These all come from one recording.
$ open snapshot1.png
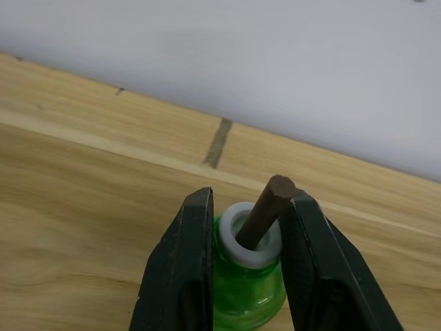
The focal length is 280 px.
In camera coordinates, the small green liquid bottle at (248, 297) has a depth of 84 mm.
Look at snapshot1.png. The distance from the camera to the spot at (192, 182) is 172 mm.
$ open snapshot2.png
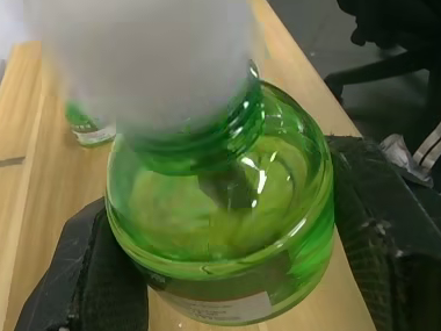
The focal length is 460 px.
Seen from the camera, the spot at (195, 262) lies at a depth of 75 mm.
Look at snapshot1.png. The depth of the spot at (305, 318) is 68 mm.
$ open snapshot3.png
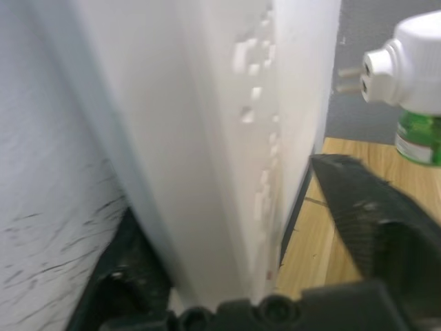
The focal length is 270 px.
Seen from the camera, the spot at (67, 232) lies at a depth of 69 mm.
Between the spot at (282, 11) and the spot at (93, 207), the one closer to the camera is the spot at (93, 207).
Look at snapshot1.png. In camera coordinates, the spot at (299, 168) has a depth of 212 mm.
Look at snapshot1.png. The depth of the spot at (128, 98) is 198 mm.
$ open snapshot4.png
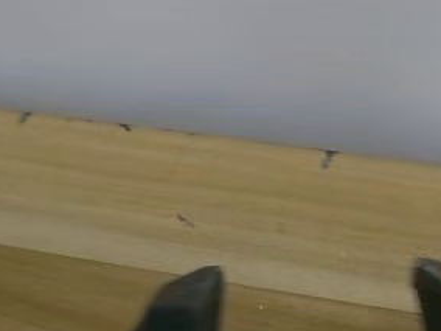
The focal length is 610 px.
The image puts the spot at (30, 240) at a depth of 170 mm.
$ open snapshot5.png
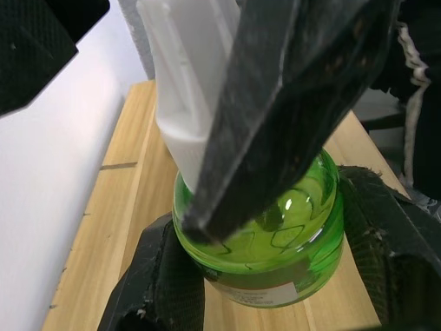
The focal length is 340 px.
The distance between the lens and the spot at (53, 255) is 327 mm.
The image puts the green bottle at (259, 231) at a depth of 73 mm.
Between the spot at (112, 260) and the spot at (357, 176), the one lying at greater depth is the spot at (112, 260).
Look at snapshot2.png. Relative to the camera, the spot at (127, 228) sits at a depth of 78 mm.
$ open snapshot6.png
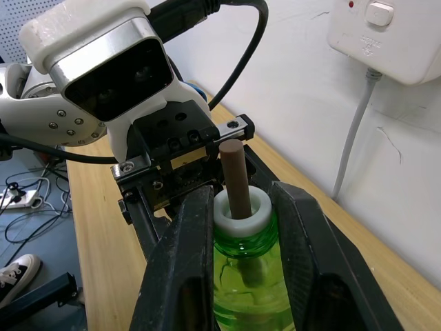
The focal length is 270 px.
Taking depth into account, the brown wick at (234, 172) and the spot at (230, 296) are 47 mm apart.
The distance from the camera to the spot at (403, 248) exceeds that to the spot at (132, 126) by 140 mm.
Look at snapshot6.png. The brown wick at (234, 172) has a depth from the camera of 83 mm.
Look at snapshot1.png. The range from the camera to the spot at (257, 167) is 197 mm.
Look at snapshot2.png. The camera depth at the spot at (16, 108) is 411 mm.
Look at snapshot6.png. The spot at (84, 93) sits 98 mm from the camera.
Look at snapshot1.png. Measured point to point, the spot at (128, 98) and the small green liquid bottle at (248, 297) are 162 mm apart.
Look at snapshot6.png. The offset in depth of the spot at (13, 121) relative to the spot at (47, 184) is -1001 mm.
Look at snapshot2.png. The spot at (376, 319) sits 76 mm from the camera.
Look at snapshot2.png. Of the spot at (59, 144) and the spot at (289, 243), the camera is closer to the spot at (289, 243).
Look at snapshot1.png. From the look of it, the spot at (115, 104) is 191 mm from the camera.
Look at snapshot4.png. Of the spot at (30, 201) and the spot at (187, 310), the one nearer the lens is the spot at (187, 310).
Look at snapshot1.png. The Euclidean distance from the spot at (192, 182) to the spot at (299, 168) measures 88 mm.
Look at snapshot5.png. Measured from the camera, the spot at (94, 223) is 343 mm away.
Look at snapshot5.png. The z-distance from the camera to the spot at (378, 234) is 62 mm.
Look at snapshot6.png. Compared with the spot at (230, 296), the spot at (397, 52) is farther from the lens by 74 mm.
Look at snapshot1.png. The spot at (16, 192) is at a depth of 134 mm.
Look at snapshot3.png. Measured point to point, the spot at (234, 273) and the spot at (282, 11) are 99 mm apart.
